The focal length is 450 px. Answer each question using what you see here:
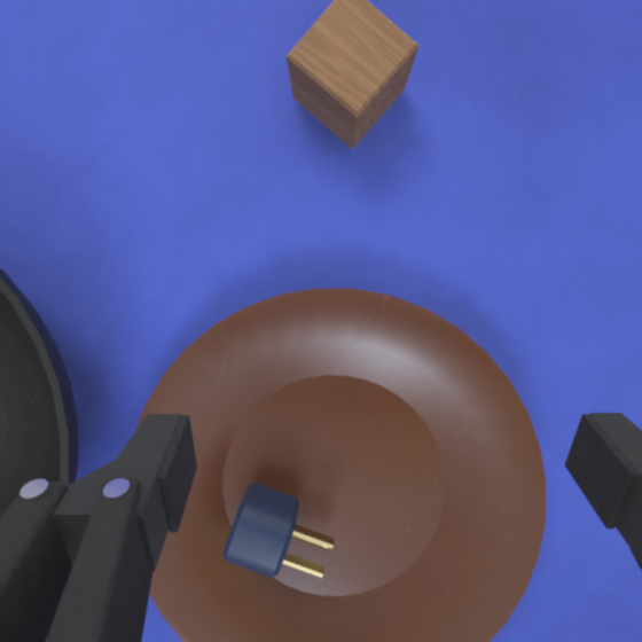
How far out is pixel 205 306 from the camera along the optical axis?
215 millimetres

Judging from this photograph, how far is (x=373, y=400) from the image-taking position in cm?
21.0

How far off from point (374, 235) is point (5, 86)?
18.9 cm

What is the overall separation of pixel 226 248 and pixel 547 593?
22.2 cm

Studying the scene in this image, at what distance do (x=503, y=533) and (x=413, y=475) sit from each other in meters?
0.045

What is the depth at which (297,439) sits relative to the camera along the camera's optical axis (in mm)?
211

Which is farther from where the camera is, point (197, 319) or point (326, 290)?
point (197, 319)

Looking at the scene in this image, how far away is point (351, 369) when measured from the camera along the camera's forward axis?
208mm

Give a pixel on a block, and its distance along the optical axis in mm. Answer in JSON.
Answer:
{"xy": [351, 68], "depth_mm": 176}

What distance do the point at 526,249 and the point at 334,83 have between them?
114 mm

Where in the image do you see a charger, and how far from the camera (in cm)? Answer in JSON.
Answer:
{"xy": [269, 533], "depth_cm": 17.8}

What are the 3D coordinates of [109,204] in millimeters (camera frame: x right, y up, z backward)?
(-100, 55, -215)

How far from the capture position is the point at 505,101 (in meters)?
0.211

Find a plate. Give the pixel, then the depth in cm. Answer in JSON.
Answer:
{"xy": [360, 471], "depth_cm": 21.0}

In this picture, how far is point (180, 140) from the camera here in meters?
0.214

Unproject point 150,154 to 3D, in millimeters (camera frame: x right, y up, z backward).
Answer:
(-80, 79, -214)

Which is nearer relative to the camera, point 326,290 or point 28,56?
point 326,290

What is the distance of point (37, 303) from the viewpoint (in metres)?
0.216

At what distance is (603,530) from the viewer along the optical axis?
212mm
